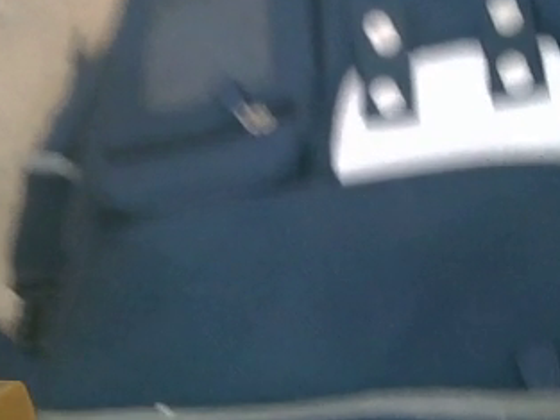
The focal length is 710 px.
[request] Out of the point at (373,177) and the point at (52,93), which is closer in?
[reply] the point at (373,177)
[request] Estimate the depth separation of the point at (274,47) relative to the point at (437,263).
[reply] 10.5 cm
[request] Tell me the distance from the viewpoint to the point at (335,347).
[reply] 26.9 cm
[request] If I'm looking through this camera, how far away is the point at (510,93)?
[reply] 30.4 cm
